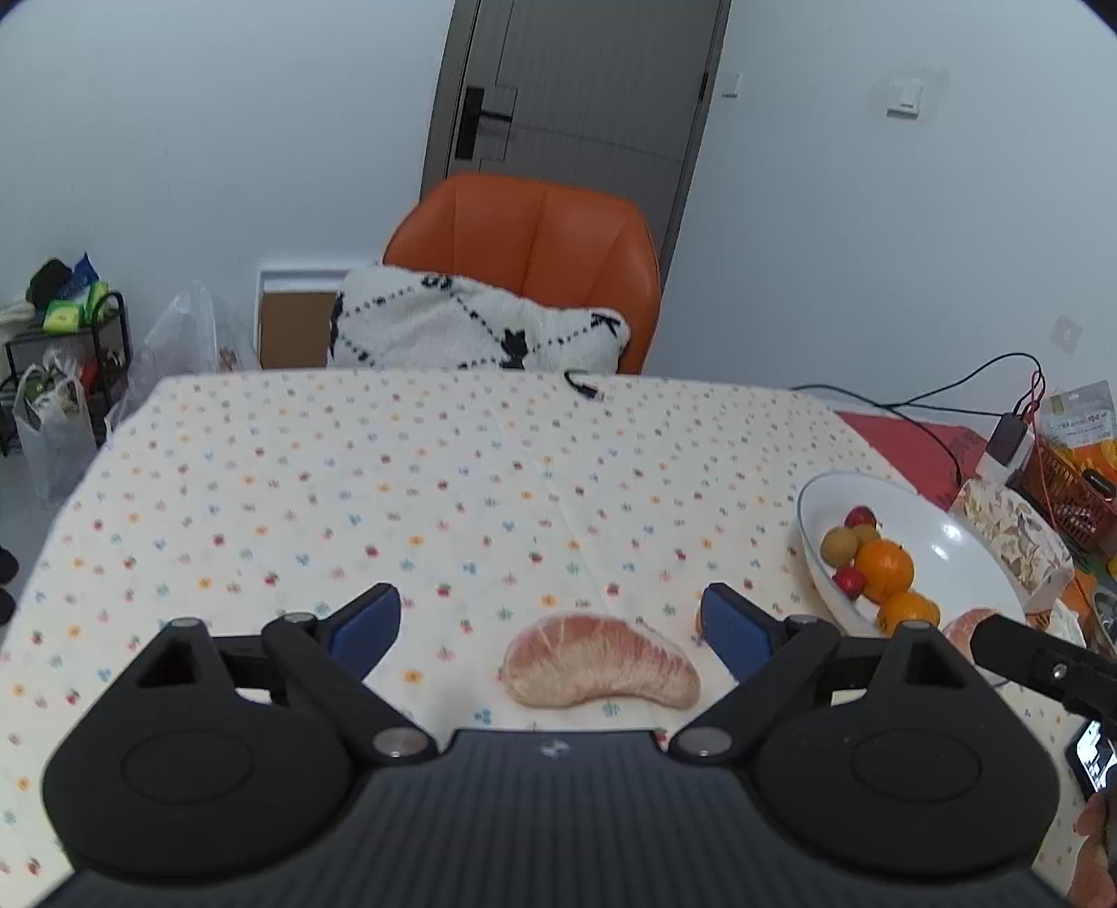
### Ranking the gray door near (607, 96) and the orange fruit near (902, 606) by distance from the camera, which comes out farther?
gray door

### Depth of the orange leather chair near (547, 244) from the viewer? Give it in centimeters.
87.3

